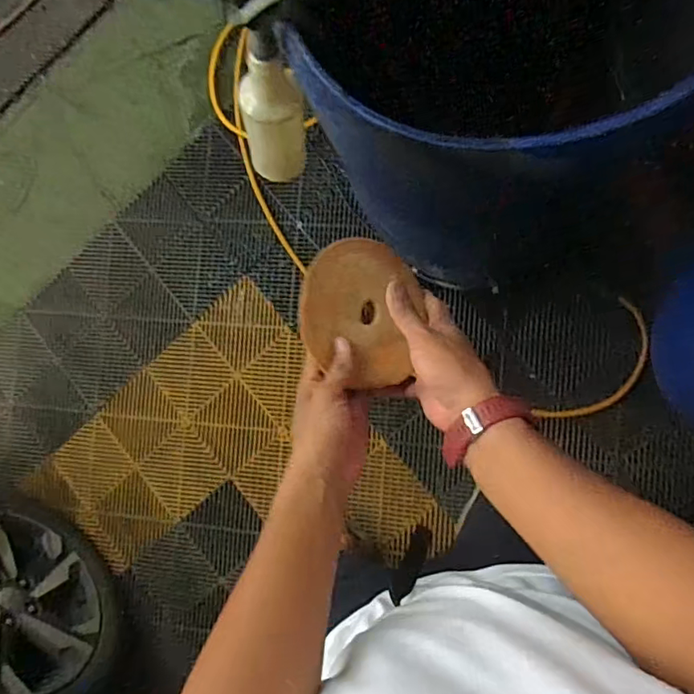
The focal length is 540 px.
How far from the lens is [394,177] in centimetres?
134.4

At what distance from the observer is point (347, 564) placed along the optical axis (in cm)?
139.1

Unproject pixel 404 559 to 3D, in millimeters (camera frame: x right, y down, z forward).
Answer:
(147, 542, 1385)

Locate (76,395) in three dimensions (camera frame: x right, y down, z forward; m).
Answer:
(-0.785, 0.141, 1.578)

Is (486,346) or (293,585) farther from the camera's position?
(486,346)

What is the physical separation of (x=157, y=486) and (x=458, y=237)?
3.529 feet

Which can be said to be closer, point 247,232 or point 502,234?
point 502,234

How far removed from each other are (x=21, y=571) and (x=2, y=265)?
2.975 ft

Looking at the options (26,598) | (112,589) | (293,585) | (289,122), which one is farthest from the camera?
(112,589)

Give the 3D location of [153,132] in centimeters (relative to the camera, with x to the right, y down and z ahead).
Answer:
(-57.4, -63.9, 161.4)

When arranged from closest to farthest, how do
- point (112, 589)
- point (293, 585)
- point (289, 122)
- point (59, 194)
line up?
point (293, 585), point (289, 122), point (112, 589), point (59, 194)

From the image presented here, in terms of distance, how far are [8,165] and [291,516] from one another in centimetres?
172.3

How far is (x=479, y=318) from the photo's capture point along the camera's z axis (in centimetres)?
138.1

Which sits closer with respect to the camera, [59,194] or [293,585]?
[293,585]

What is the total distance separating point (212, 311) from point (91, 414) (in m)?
0.47

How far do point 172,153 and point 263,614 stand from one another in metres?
1.53

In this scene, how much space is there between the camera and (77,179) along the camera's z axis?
5.432 ft

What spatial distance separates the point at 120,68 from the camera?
5.144 ft

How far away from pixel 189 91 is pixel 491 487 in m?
1.53

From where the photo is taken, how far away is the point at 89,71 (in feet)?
5.17

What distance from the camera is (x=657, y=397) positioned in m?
1.28

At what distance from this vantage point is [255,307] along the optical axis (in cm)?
151.0

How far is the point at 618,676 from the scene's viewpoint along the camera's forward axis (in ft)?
0.99
